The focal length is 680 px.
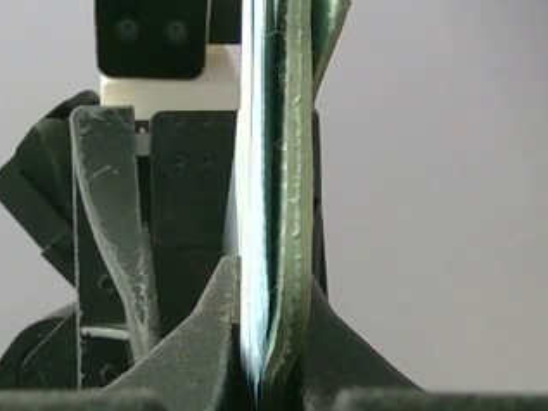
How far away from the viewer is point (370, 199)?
1.972 ft

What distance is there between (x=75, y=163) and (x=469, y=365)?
0.481 meters

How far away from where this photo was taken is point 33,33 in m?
0.595

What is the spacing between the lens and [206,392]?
3.06 inches

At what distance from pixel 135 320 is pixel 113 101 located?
0.098 meters

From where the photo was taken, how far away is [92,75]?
23.47 inches

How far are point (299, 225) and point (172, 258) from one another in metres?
0.156

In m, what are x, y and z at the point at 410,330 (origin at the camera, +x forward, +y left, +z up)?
(0.610, -0.122, -0.112)

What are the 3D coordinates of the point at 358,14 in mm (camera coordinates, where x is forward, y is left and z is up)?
(586, -73, 165)

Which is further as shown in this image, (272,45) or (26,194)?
(26,194)

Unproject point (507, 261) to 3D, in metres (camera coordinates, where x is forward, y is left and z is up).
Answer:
(0.601, -0.207, -0.050)

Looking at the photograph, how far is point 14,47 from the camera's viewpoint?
597 mm

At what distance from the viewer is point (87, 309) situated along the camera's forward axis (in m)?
0.228

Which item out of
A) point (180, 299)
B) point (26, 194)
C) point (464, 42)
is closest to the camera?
point (180, 299)

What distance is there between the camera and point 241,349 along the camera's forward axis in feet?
0.313

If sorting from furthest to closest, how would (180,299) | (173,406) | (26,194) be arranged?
1. (26,194)
2. (180,299)
3. (173,406)

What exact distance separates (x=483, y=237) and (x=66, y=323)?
0.408 meters

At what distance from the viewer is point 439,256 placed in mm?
604

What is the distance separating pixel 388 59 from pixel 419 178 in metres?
0.107

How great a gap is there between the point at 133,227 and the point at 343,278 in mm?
413

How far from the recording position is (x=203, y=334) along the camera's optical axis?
0.100 metres

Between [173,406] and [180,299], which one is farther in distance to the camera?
[180,299]

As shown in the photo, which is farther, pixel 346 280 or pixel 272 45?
pixel 346 280
